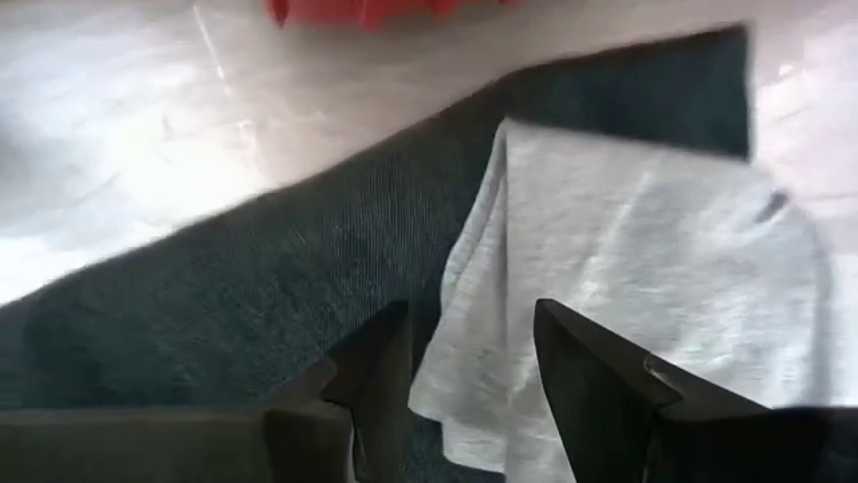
- What's the approach-axis offset to the grey cloth seen at (603, 247) from the fingertips?
[A] 23 millimetres [B] 58 millimetres [C] 15 millimetres [D] 37 millimetres
- [B]
- What direction, left or right, puts the gripper in line with the grey cloth seen at (603, 247)?
[A] right [B] left
- [A]
